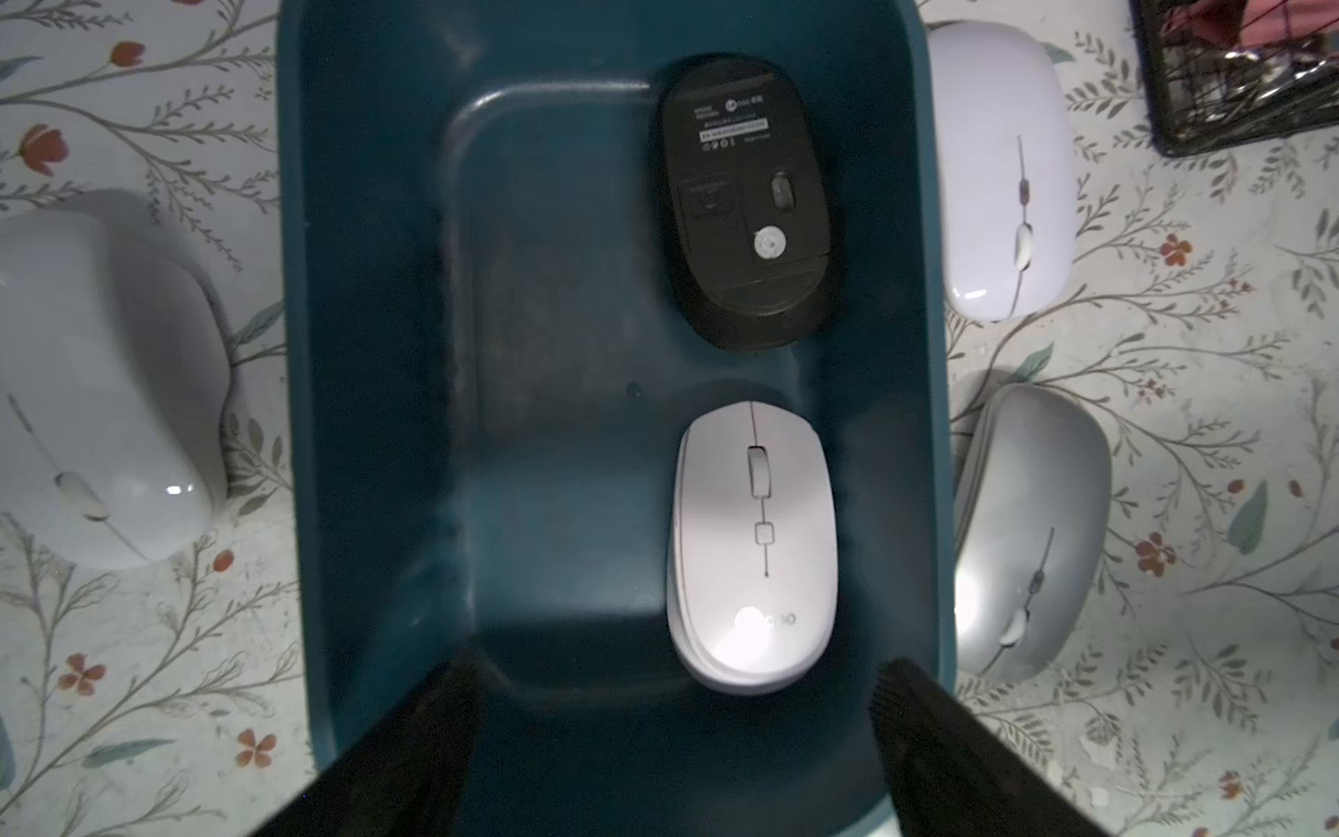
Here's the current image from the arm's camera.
Width-wise, the black mouse located at x=741, y=178 comes in at 0.05 meters.
For the white mouse located at x=750, y=594, the width is 0.06 meters.
From where the picture was taken, the black mouse located at x=741, y=178 is about 0.15 meters away.
